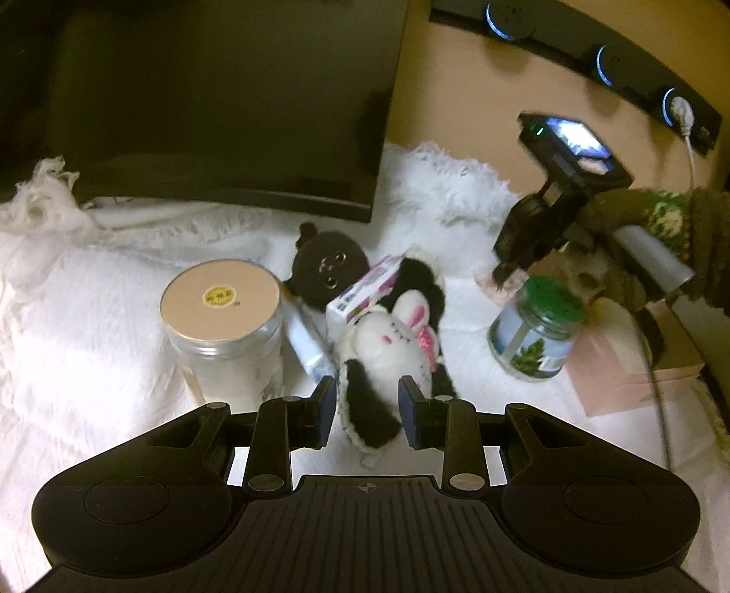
> I want to know how far the point at (291, 85) is from the camera. In centimeters, please. Just the number.
23.9
> Where along the depth axis is the point at (460, 278), counting from the camera in centimeters? Just the number.
40.3
> Depth reading at the point at (162, 84) in centimeters? Just the number.
23.1
> The point at (291, 85) is how far from the point at (162, 84) in centimeters? Just the number.
13.3
